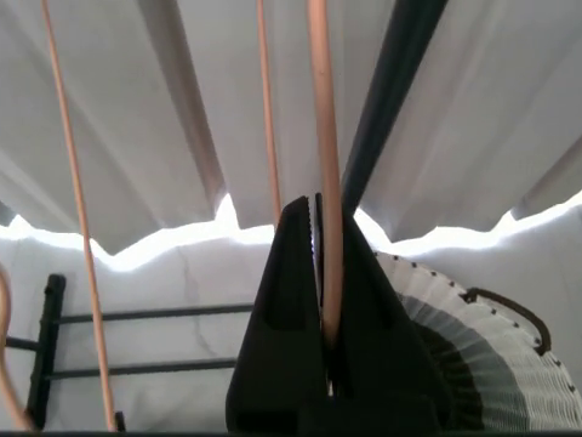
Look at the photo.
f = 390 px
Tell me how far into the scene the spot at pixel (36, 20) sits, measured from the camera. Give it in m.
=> Approx. 0.508 meters.
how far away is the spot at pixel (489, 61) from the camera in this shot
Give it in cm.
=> Approx. 59.7 centimeters.
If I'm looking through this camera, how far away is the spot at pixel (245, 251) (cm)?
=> Approx. 117.3 centimeters.
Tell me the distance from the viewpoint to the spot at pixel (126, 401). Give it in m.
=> Approx. 1.017 meters.
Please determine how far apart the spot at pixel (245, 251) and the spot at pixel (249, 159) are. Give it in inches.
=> Approx. 16.4 inches.
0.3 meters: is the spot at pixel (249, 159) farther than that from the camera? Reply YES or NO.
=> YES.
